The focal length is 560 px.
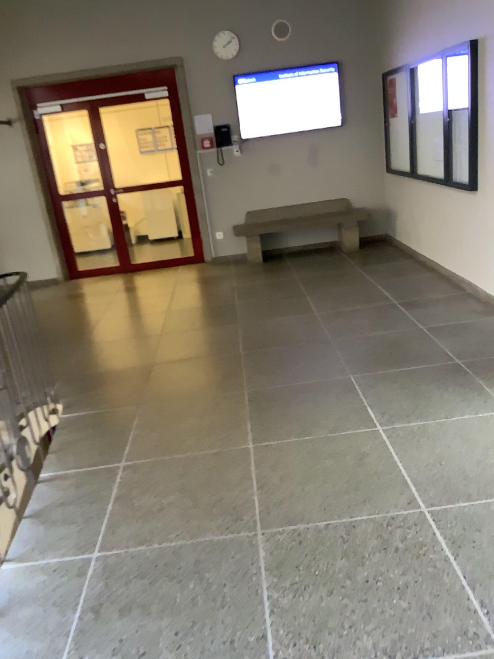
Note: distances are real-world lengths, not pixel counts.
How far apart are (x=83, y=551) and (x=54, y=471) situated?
710 millimetres

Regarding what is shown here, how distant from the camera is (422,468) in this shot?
2557 mm

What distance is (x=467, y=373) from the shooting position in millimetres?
3420

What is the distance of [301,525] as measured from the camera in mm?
2309

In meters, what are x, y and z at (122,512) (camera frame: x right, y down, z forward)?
(-0.57, 0.84, 2.54)

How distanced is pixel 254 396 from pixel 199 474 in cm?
83

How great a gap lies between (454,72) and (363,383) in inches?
109

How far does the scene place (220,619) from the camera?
1.92 m

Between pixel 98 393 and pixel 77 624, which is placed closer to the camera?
pixel 77 624

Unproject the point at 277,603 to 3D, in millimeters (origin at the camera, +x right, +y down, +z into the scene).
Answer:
(107, 953, 1946)

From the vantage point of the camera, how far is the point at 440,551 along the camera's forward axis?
2075mm

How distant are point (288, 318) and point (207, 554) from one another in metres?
2.82

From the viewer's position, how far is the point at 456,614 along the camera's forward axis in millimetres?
1817

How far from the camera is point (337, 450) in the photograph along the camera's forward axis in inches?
110

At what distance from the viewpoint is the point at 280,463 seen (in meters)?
2.76

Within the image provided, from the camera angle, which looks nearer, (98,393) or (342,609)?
(342,609)

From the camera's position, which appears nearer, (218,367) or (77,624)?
(77,624)

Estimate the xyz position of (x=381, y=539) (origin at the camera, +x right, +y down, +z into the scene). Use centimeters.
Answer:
(52, 81, 218)

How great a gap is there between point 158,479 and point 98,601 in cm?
75

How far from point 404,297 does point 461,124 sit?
1.48 metres

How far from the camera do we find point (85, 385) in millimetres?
3952
